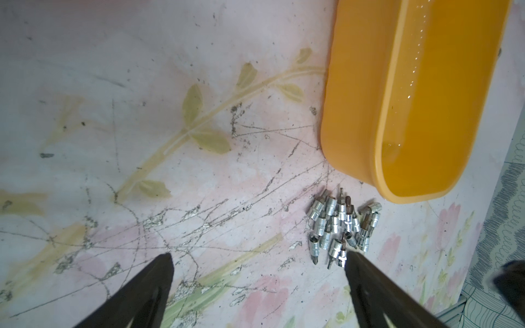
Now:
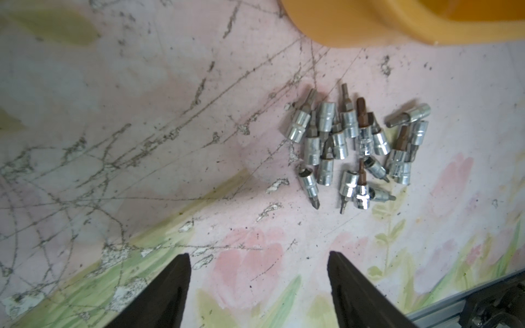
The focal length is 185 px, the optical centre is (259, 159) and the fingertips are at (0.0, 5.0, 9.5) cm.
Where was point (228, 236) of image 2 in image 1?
[258, 280]
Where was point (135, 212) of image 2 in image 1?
[209, 258]
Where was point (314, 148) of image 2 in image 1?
[322, 224]
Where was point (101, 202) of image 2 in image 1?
[191, 249]
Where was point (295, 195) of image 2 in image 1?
[304, 253]
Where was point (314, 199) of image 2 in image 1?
[315, 258]
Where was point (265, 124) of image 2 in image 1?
[297, 205]
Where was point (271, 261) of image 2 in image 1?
[279, 302]
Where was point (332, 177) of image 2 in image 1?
[327, 243]
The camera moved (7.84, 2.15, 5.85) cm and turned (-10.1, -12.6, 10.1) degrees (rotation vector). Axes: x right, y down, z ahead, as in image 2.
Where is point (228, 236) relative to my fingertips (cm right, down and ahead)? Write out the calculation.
Match in image 1: (258, 280)
Lens distortion: small
Without the rotation = (258, 280) rotated by (10.1, 12.6, -10.1) degrees = (315, 236)
Parallax in x = 315 − 228 = 87 px
Pixels from centre = 315 − 259 = 56 px
Depth = (focal length × move right − pixels from centre × move ahead) / parallax = (185 × 7.84 − 56 × 5.85) / 87 = (1450.4 − 327.6) / 87 = 1122.8 / 87 = 12.9 cm
Right of the camera ≈ -2.1 cm
Down from the camera ≈ 5.0 cm
Offset = (right, down, depth) − fingertips = (-2.1, 5.0, 12.9) − (0.0, 5.0, 9.5) = (-2.1, 0.0, 3.4) cm
Between the fingers? no
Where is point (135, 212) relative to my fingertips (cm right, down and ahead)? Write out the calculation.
Match in image 1: (209, 258)
Lens distortion: small
Without the rotation = (209, 258) rotated by (10.1, 12.6, -10.1) degrees = (266, 221)
Parallax in x = 266 − 135 = 131 px
Pixels from centre = 266 − 259 = 7 px
Depth = (focal length × move right − pixels from centre × move ahead) / parallax = (185 × 7.84 − 7 × 5.85) / 131 = (1450.4 − 40.95) / 131 = 1409.45 / 131 = 10.8 cm
Right of the camera ≈ -7.2 cm
Down from the camera ≈ 2.9 cm
Offset = (right, down, depth) − fingertips = (-7.2, 2.9, 10.8) − (0.0, 5.0, 9.5) = (-7.2, -2.1, 1.3) cm
Between the fingers? no
